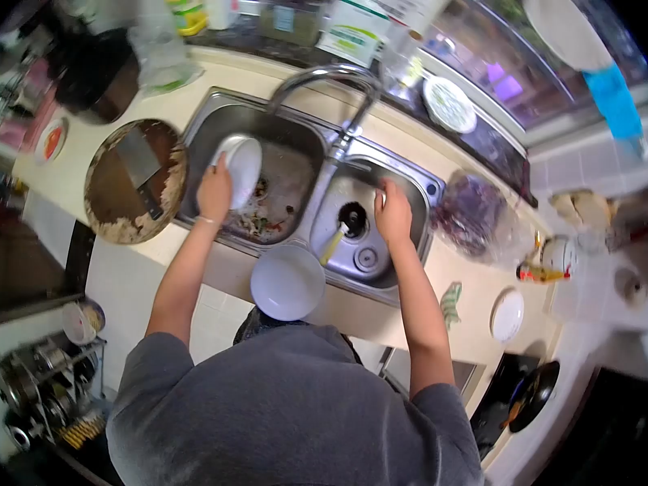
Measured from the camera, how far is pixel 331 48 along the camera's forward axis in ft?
1.617

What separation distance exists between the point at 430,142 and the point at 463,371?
878 millimetres

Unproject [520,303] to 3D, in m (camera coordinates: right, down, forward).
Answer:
(0.755, 0.228, 0.716)

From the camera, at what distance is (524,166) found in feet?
2.067

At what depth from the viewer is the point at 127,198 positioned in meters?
0.464

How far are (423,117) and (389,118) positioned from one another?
10.3cm

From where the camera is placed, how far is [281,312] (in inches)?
20.19

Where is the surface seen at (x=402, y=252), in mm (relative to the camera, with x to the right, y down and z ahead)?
(144, 18, 444)

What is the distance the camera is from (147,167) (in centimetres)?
47.5

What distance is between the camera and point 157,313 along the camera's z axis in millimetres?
312

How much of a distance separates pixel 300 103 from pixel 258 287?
0.483 m

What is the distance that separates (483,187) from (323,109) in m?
0.509

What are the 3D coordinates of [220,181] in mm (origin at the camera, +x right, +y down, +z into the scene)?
(-211, -127, 471)

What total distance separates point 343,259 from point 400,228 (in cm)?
34.5

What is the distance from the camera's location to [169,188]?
1.611ft

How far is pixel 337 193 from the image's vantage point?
2.596ft

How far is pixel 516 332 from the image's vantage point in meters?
0.739
